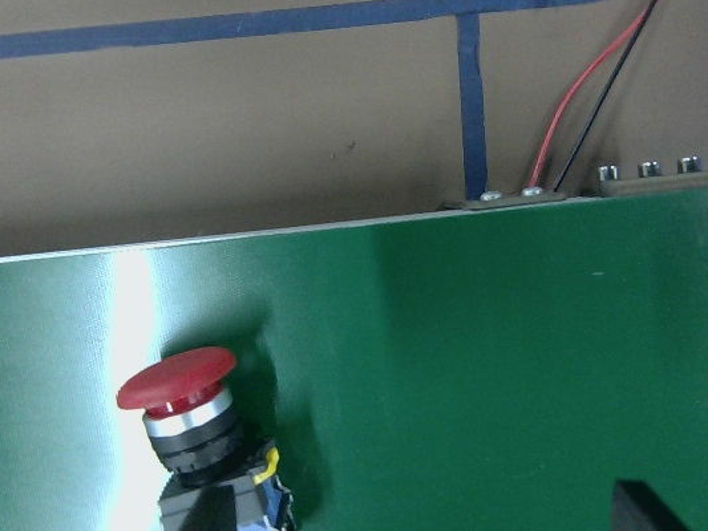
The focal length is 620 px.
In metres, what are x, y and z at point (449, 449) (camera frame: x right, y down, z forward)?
(0.034, 0.066, 0.220)

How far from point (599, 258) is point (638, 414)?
5.8 cm

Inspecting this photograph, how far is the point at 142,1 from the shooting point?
0.28 metres

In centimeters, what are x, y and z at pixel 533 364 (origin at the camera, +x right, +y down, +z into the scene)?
(6.3, 3.5, 21.5)

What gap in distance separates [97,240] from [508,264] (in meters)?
0.19

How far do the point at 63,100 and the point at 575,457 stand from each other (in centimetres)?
26.3

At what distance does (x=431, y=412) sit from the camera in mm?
219

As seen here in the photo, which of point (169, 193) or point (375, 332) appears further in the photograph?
point (169, 193)

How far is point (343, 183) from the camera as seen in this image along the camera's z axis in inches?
11.06

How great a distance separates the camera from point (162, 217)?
286 millimetres

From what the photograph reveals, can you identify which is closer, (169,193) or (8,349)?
(8,349)

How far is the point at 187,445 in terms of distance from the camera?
0.664 ft

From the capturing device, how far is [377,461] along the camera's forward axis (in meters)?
0.22

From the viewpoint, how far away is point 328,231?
21.3 centimetres

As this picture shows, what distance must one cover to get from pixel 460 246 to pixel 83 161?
181 mm

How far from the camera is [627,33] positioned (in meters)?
0.27

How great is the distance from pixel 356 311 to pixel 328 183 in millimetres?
85

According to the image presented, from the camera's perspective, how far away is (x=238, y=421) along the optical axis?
218 mm

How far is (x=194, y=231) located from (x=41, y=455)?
0.11m

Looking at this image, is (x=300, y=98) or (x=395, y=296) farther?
(x=300, y=98)

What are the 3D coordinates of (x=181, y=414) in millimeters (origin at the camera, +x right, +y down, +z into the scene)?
(-56, 48, 201)
